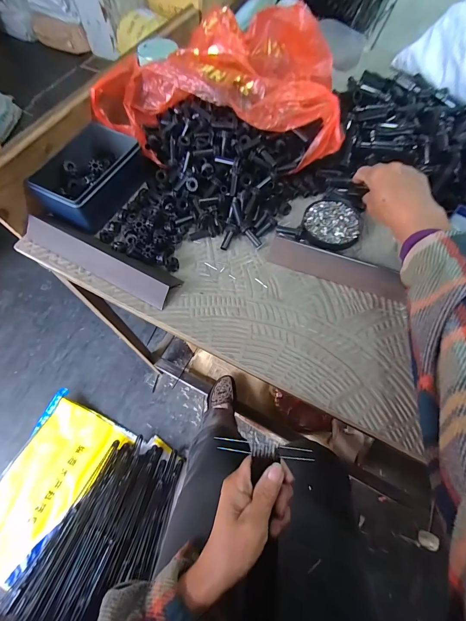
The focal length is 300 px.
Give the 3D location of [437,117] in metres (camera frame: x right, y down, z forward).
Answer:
(0.349, -0.330, 0.507)

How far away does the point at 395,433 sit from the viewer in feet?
1.039

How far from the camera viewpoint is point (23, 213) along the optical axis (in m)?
0.429

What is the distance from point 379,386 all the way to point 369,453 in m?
0.868

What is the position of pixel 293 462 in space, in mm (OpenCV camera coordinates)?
(96, 242, 472)

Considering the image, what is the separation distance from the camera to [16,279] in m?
1.422

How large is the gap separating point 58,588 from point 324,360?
1110 millimetres

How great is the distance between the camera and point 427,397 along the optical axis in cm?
27.0

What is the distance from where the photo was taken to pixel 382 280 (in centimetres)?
39.5

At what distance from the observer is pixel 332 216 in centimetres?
44.7

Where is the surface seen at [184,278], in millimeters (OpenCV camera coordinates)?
(-67, -44, 408)

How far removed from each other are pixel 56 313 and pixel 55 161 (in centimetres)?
107.7

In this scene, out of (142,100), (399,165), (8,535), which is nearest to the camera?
(399,165)

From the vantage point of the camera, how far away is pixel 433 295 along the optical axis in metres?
0.281

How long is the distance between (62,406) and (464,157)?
4.369 ft

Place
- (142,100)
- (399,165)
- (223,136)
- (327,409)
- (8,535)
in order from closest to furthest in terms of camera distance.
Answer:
(327,409), (399,165), (223,136), (142,100), (8,535)

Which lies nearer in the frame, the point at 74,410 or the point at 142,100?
the point at 142,100

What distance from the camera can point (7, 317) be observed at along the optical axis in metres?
1.397

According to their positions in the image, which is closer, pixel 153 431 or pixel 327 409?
pixel 327 409

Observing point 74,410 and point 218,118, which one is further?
point 74,410

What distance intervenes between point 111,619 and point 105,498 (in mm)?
847

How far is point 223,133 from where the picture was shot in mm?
430

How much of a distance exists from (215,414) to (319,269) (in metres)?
0.483
